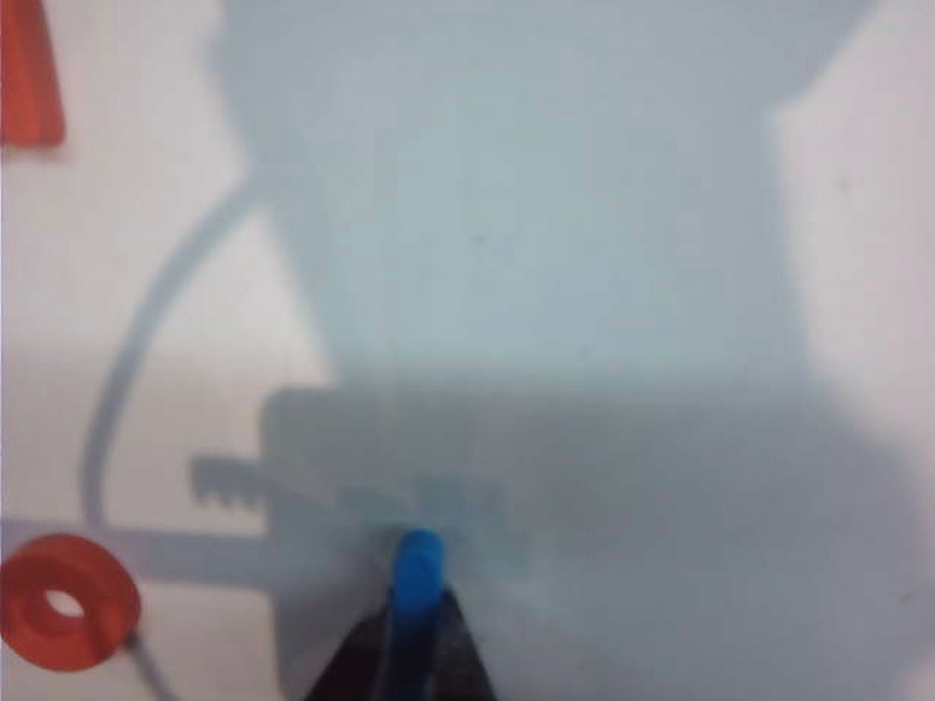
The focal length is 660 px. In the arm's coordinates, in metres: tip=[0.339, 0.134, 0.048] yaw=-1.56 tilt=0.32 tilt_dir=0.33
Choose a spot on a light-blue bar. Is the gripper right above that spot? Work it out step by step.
Light-blue bar: pixel (415, 573)
Where the gripper would land: (430, 556)
Offset right in the picture ≈ 0.000 m
Offset up in the picture ≈ 0.005 m, ignoring height (the point only appears below the landing spot because of the viewpoint)
Picture right, in the arm's axes = (cos(yaw), sin(yaw)) = (cos(-1.56), sin(-1.56)) = (0.011, -1.000)
Picture up, in the arm's axes = (-sin(yaw), cos(yaw)) = (1.000, 0.011)
Move = offset right · picture right + offset up · picture up = 0.000 · (0.011, -1.000) + 0.005 · (1.000, 0.011) = (0.005, 0.000) m
Target = tip + move = (0.339, 0.134) + (0.005, 0.000) = (0.344, 0.134) m
Distance to move = √(0.005² + 0.000²) = 0.005 m
Lined up (within 0.02 m)? 0.005 < 0.02, so yes
